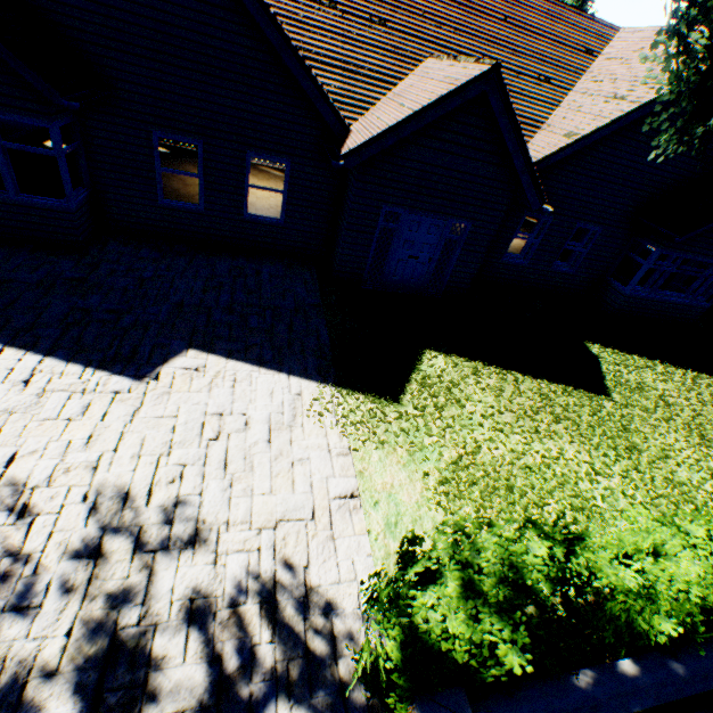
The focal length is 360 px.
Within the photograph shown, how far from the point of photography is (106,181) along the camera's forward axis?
853cm

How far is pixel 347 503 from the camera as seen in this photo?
16.8 ft

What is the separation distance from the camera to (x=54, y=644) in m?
3.38

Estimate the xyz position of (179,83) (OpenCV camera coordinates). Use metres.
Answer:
(-3.72, -5.73, 7.63)

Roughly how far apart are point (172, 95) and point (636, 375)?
13292 mm

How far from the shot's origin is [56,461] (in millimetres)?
4629

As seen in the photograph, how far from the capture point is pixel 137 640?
11.6 ft

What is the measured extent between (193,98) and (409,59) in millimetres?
5631

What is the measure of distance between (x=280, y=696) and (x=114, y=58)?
10671mm

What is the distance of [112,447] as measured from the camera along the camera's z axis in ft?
16.2

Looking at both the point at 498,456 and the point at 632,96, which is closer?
the point at 498,456

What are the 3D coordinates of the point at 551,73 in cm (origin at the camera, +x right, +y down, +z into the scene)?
(599, -867, 1110)

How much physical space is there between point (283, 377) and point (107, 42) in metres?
7.35

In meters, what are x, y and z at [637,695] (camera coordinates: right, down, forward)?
(2.64, 3.18, 3.43)

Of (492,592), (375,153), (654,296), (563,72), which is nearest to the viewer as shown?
(492,592)

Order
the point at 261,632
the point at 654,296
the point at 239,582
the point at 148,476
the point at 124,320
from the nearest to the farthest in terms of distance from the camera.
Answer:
1. the point at 261,632
2. the point at 239,582
3. the point at 148,476
4. the point at 124,320
5. the point at 654,296

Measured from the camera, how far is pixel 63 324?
6.47m

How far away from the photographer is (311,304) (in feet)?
29.2

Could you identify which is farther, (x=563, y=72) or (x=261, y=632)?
(x=563, y=72)

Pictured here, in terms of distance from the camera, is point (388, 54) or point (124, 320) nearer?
point (124, 320)

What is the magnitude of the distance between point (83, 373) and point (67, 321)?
1.46 metres

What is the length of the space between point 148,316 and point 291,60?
5.91 metres

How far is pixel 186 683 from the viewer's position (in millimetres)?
3381
